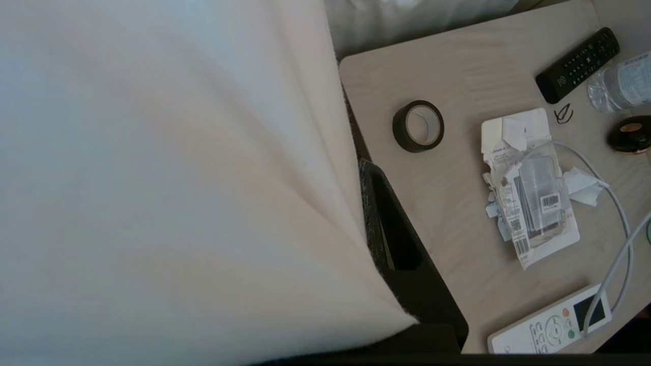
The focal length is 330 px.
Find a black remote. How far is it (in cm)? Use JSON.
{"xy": [577, 64], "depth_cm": 49.0}
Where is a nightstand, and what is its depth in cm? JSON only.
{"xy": [458, 61], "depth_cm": 42.6}
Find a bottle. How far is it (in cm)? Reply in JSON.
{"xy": [620, 84], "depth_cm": 47.0}
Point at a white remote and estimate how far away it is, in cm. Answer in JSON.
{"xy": [552, 323], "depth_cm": 41.4}
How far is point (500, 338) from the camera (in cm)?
38.1
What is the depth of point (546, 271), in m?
0.440
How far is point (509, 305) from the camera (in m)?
0.414
